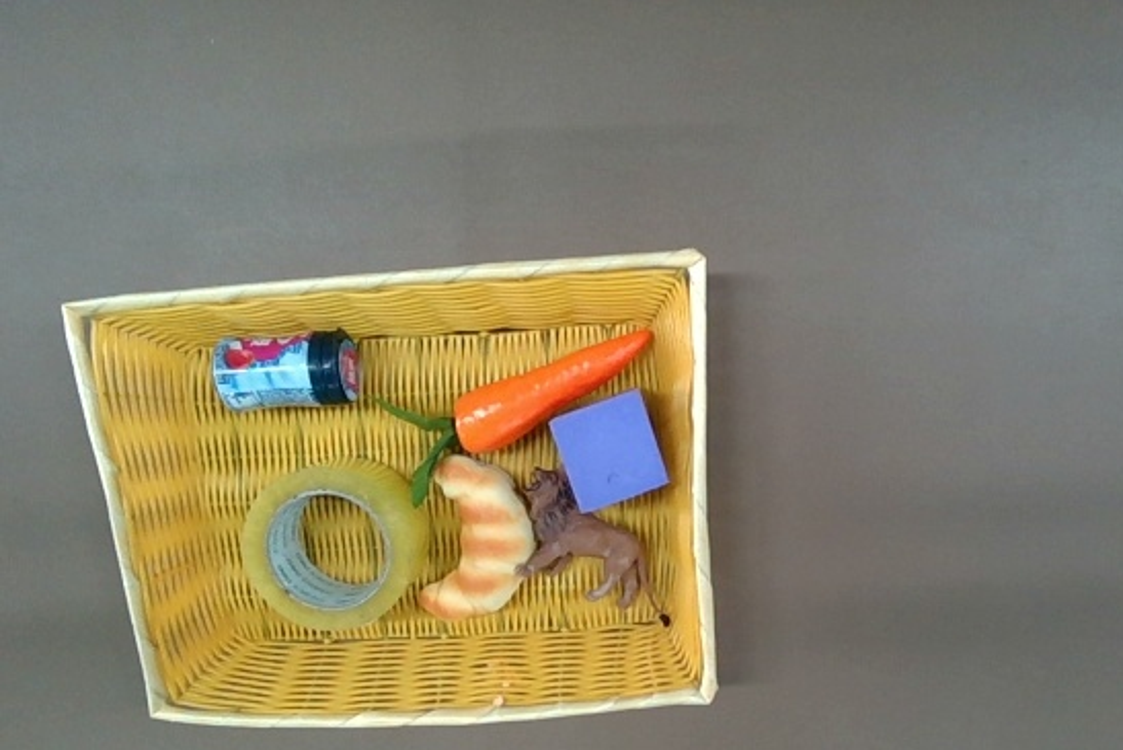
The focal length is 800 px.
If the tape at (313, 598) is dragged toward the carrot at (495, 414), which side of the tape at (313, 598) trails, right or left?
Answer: Left
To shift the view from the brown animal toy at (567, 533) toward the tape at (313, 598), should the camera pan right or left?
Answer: Left
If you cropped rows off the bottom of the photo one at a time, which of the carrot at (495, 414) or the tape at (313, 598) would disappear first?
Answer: The tape
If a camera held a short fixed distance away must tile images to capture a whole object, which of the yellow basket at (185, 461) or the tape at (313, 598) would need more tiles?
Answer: The yellow basket
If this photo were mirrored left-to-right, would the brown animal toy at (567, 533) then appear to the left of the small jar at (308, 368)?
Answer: Yes
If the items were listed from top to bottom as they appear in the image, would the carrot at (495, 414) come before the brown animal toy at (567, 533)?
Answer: Yes
